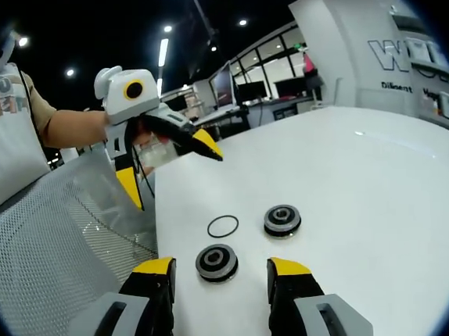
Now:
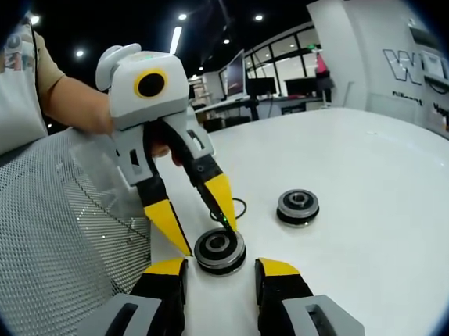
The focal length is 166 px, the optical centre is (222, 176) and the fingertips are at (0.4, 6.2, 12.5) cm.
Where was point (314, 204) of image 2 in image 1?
[296, 217]
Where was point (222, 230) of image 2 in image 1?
[217, 247]
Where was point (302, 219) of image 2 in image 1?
[286, 231]
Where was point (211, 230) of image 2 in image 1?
[208, 247]
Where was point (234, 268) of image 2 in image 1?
[229, 276]
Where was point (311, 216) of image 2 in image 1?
[294, 228]
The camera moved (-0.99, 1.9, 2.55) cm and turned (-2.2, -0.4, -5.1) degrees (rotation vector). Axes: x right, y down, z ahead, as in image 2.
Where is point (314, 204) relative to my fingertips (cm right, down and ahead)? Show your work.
In image 1: (296, 217)
Lens distortion: too large to triangulate
Depth ≈ 13.9 cm
Right of the camera ≈ 8.8 cm
Down from the camera ≈ 2.6 cm
From the fingertips = (right, down, depth) - fingertips = (8.8, 2.6, 13.9) - (0.4, 6.2, 12.5) = (8.4, -3.6, 1.4) cm
Between the fingers? no
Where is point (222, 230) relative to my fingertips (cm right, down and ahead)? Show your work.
In image 1: (217, 247)
Lens distortion: small
Without the rotation = (217, 247) rotated by (2.2, 0.4, 5.1) degrees = (212, 239)
Disparity in x = 212 - 222 = -10 px
Pixels from centre = 212 - 222 = -10 px
Depth = (focal length * move right - pixels from centre * move ahead) / disparity = (166 * (-0.99) - (-10) * 2.55) / (-10) = (-164.34 - (-25.5)) / (-10) = -138.84 / (-10) = 13.9 cm
Right of the camera ≈ 0.0 cm
Down from the camera ≈ 4.7 cm
From the fingertips = (right, down, depth) - fingertips = (0.0, 4.7, 13.9) - (0.4, 6.2, 12.5) = (-0.4, -1.5, 1.4) cm
Between the fingers? maybe
